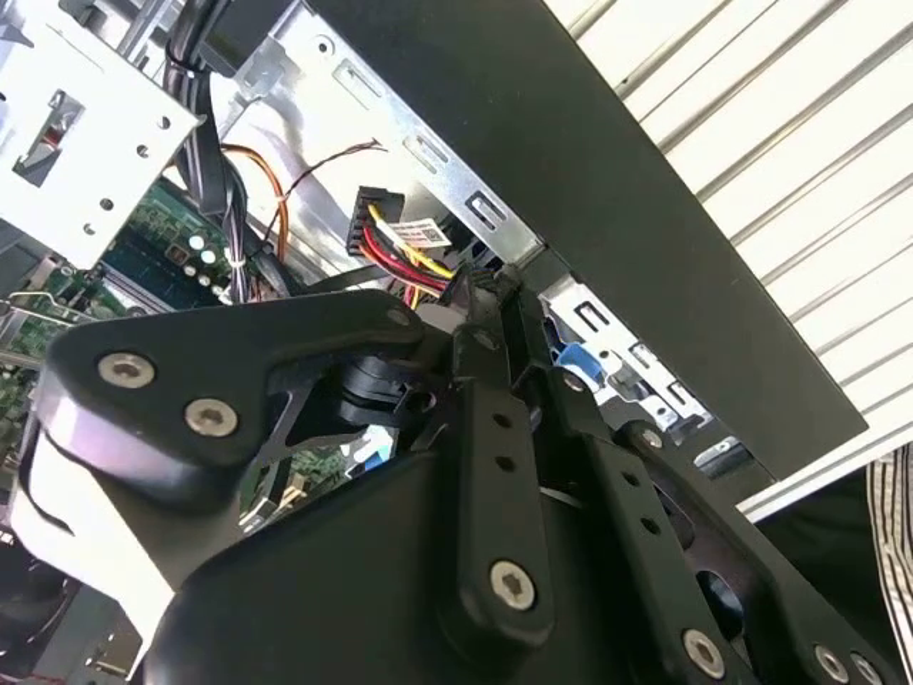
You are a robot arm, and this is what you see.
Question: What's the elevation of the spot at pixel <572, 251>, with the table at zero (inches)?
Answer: 6.9 inches

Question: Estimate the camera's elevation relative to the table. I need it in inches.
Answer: 12.5 inches

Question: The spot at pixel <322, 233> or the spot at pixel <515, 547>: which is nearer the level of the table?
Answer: the spot at pixel <322, 233>

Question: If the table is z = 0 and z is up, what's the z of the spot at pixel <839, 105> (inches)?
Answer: 0.0 inches

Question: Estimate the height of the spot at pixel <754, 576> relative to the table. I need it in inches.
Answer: 10.3 inches

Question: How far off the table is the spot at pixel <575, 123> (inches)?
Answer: 6.9 inches

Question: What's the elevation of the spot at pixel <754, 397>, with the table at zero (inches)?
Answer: 6.9 inches

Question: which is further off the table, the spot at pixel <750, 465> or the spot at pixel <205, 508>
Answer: the spot at pixel <205, 508>

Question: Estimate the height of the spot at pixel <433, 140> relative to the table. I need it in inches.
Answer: 6.8 inches

